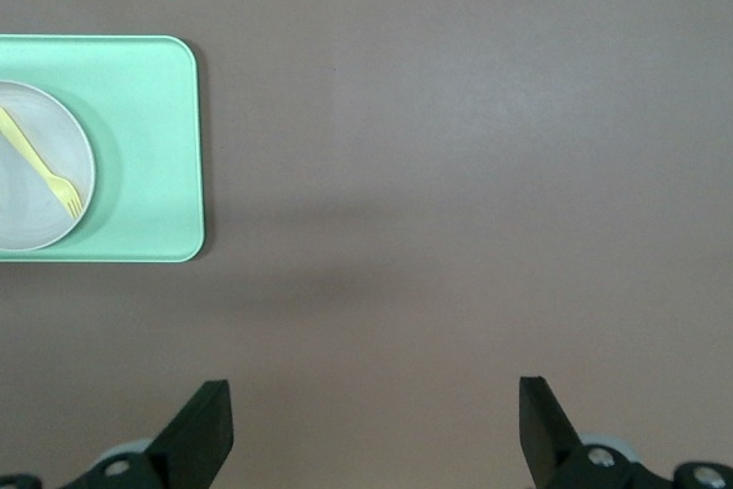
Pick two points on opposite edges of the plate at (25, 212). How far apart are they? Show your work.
Real size ≈ 18.0 cm
Edge pixels: (48, 94), (48, 246)
Size in the image = 246 − 94 = 152 px
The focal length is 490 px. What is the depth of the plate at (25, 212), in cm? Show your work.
Distance from the camera = focal length × real size ÷ size in the image = 490 × 18.0 ÷ 152 = 58.0 cm
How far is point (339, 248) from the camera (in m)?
0.596
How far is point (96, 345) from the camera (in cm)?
61.3
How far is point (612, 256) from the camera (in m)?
0.596
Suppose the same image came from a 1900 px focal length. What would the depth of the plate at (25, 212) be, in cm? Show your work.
Distance from the camera = focal length × real size ÷ size in the image = 1900 × 18.0 ÷ 152 = 225.0 cm
